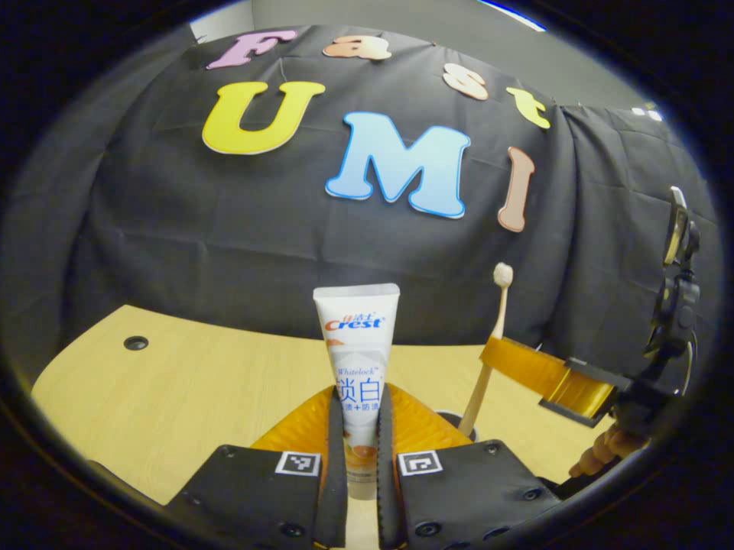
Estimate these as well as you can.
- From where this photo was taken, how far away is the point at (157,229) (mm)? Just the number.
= 519
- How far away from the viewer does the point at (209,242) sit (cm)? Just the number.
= 58.0
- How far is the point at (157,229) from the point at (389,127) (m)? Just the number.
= 0.798
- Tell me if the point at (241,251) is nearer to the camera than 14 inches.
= No.
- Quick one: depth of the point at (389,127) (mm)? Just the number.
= 638
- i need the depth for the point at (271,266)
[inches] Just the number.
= 25.0
